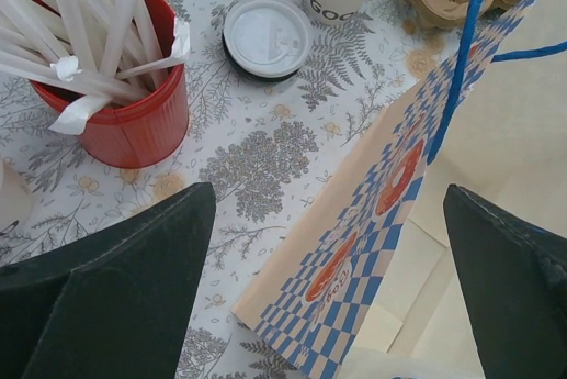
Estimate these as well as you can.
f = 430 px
[request] how much further does the gripper need to advance to be level with the red cup
Use cm. Round it.
[reply] Around 13 cm
[request] After a 20 cm push forward along its pointing axis, is the end effector still shy of the white lid at pixel <268, 29>? Reply YES or NO.
[reply] YES
[request] side-to-side offset of the red cup from fingertips
Use cm. Round it.
[reply] Left by 15 cm
[request] Relative to where the hand is now, is the white lid at pixel <268, 29> left or right?
[reply] Left
